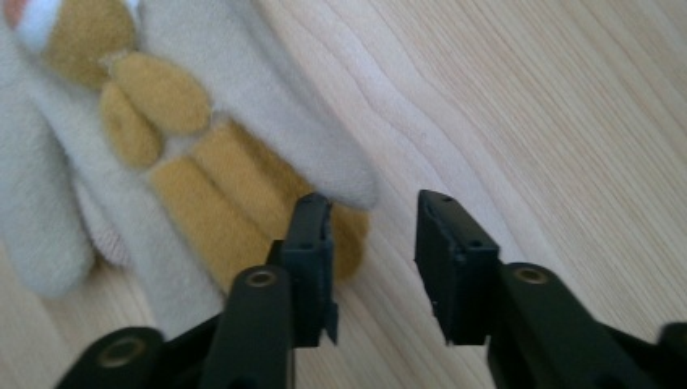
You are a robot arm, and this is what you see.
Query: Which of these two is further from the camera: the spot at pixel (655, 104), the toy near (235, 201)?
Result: spot at pixel (655, 104)
